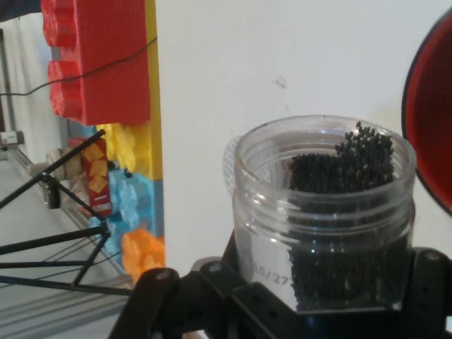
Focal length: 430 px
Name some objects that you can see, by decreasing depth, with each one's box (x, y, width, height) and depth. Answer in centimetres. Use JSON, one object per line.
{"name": "red snack box", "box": [68, 138, 44, 77], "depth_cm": 110.6}
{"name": "black metal tripod", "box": [0, 130, 131, 166], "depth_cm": 102.6}
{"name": "blue toy block", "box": [119, 174, 45, 63], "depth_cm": 100.5}
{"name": "yellow toy block", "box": [97, 0, 65, 180], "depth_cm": 98.2}
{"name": "red toy block", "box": [41, 0, 109, 125], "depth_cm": 85.2}
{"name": "red bowl", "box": [402, 9, 50, 206], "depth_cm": 29.3}

